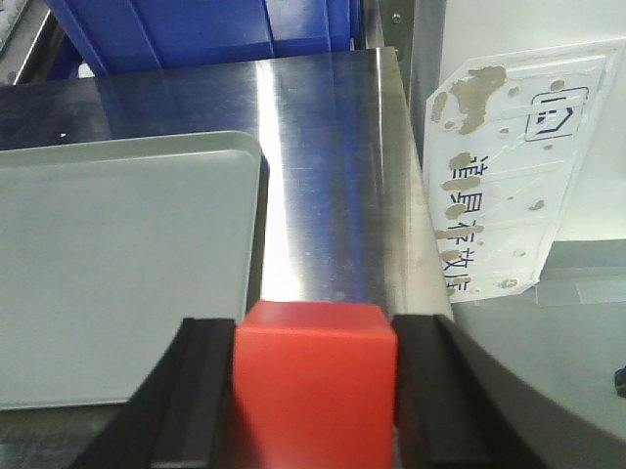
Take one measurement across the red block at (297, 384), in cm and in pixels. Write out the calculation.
Physical size ≈ 3.2 cm
Opposite edges: (233, 384), (395, 384)
Apparent size = 395 - 233 = 162 px
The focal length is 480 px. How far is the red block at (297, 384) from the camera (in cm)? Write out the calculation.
Depth = focal length · physical size / apparent size = 480 · 3.2 / 162 = 9.5 cm
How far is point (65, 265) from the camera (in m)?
0.372
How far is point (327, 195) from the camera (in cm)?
39.6
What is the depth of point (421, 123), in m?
0.846
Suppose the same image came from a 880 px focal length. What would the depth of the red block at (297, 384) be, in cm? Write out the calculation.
Depth = focal length · physical size / apparent size = 880 · 3.2 / 162 = 17.4 cm
